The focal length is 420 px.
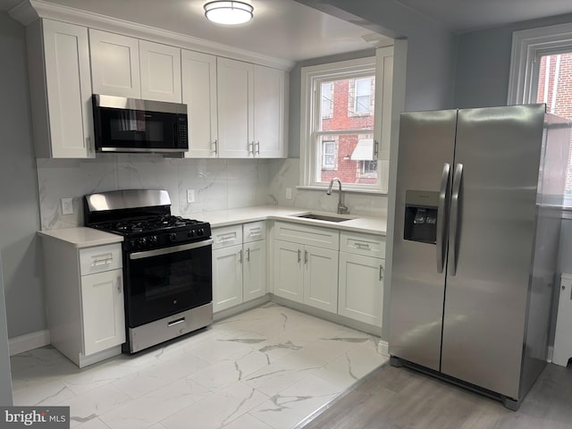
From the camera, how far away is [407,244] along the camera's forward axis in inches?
109

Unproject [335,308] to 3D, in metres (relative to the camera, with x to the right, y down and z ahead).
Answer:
(0.42, 0.81, 3.55)

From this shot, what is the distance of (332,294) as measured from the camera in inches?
140

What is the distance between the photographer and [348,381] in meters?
2.71

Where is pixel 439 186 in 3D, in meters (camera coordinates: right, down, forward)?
(0.95, -0.17, 2.58)

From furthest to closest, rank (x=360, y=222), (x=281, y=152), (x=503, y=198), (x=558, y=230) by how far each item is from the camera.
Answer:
1. (x=281, y=152)
2. (x=360, y=222)
3. (x=558, y=230)
4. (x=503, y=198)

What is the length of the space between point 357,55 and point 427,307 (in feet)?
7.89

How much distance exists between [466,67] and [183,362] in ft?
10.2

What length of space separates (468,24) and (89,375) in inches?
143

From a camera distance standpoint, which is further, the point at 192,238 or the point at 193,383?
the point at 192,238

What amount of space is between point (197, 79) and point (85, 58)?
0.93 meters

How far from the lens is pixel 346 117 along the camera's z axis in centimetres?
413

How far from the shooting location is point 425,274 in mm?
2691

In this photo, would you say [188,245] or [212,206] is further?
[212,206]

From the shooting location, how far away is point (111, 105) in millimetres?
2949

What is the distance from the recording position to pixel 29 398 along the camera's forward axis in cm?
246

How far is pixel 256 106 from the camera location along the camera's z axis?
4082 mm

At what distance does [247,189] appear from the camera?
177 inches

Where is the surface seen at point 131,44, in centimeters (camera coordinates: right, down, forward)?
(-115, -126, 309)

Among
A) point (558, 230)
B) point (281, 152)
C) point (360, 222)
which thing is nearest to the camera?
point (558, 230)

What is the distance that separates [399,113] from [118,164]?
2241 mm

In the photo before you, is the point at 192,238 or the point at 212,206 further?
the point at 212,206

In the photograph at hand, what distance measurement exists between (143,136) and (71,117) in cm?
49
